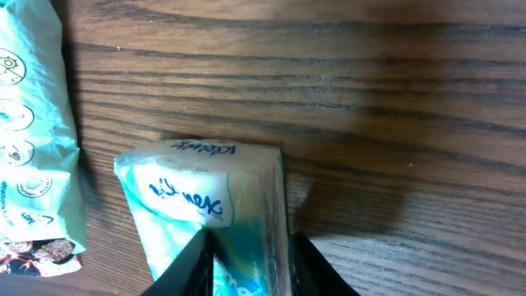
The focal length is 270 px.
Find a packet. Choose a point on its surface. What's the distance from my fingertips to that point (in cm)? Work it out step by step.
Where the fingertips would meet: at (260, 244), depth ≈ 9.5 cm
Packet: at (201, 183), depth ≈ 8.2 cm
Forward = object depth - fingertip depth = 8.2 - 9.5 = -1.3 cm
Right of the fingertips ≈ -1.8 cm
Down from the fingertips ≈ -2.4 cm
Distance = sqrt(forward^2 + right^2 + down^2) = sqrt((-1.3)^2 + (-1.8)^2 + (-2.4)^2) = 3.3 cm
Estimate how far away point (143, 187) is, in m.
0.093
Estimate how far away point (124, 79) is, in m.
0.104
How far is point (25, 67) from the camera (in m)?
0.093
